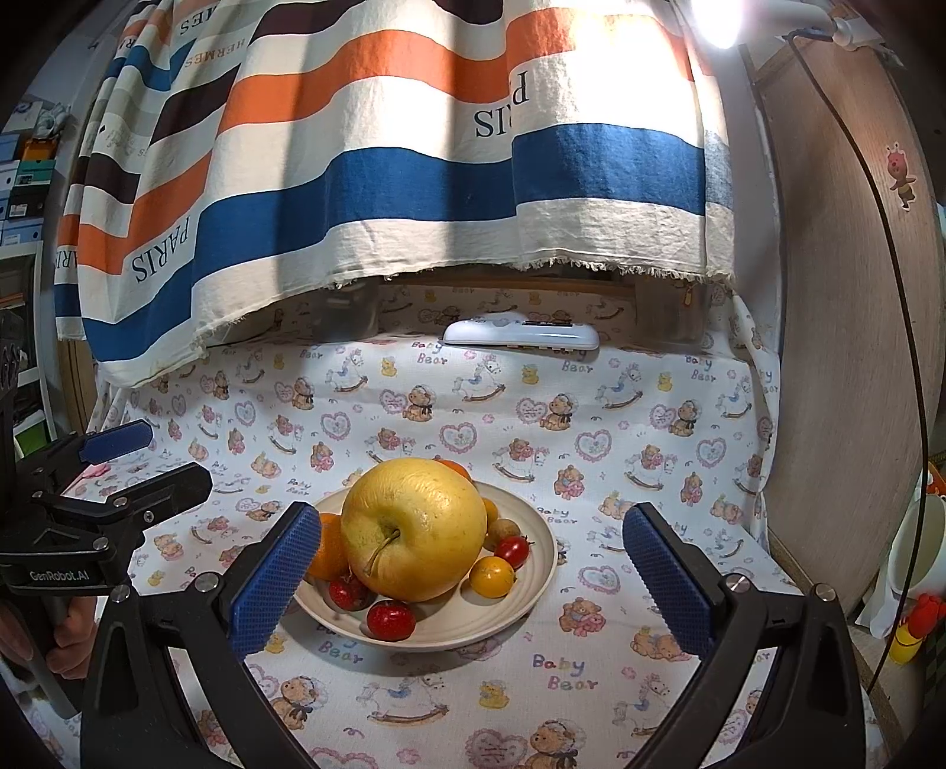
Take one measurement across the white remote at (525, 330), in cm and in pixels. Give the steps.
Actual size ≈ 13.8 cm
Endpoints: (447, 327), (598, 333)
Size in the image = √((598 - 447)² + (333 - 327)²) = 151 px
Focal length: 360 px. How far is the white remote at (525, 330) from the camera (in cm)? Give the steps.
Depth = focal length · actual size / size in the image = 360 · 13.8 / 151 = 32.9 cm
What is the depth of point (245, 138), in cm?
22.2
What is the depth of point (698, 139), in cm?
19.4
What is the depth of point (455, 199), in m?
0.322
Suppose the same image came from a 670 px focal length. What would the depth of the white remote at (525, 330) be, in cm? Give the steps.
Depth = focal length · actual size / size in the image = 670 · 13.8 / 151 = 61.2 cm
